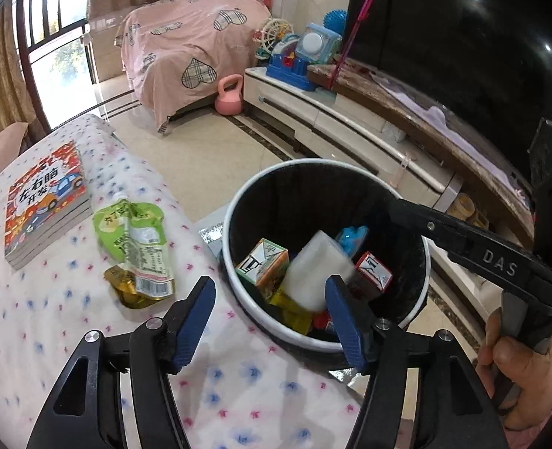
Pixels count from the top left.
Identify whichever of the point at (115, 168) and the point at (308, 74) lies farther from the camera. Answer: the point at (308, 74)
Judging from the image, how far is the point at (348, 100) from the point at (367, 321) (centimetres)? Answer: 88.9 cm
Identify whichever of the point at (348, 100) and the point at (367, 321) lies farther from the camera. Answer: the point at (348, 100)
Is the point at (433, 306) located more distant from the camera compared to the point at (315, 186)? Reply YES or NO. Answer: YES
What distance is the point at (184, 339) from the camera at (centimetres)? Answer: 7.2 cm
